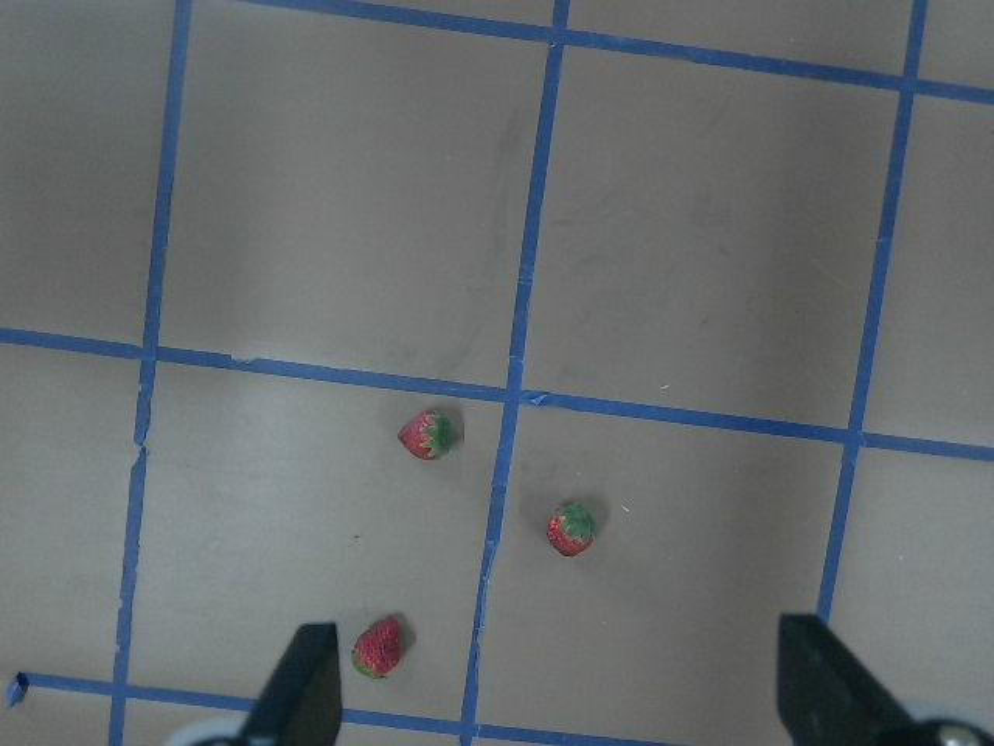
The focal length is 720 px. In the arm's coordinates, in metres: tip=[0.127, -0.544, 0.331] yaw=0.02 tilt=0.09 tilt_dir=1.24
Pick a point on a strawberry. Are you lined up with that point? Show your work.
Strawberry: pixel (570, 529)
Spot straight below the gripper: (507, 450)
Error right in the picture ≈ 0.039 m
Error up in the picture ≈ -0.049 m
Picture right, in the arm's axes = (cos(yaw), sin(yaw)) = (cos(0.02), sin(0.02)) = (1.000, 0.020)
Picture up, in the arm's axes = (-sin(yaw), cos(yaw)) = (-0.020, 1.000)
Move = error right × picture right + error up × picture up = 0.039 × (1.000, 0.020) + (-0.049) × (-0.020, 1.000) = (0.040, -0.048) m
Goal = tip + move = (0.127, -0.544) + (0.040, -0.048) = (0.167, -0.592) m
Distance to move = √(0.040² + (-0.048)²) = 0.062 m
Lined up (within 0.02 m)? 0.062 ≥ 0.02, so no
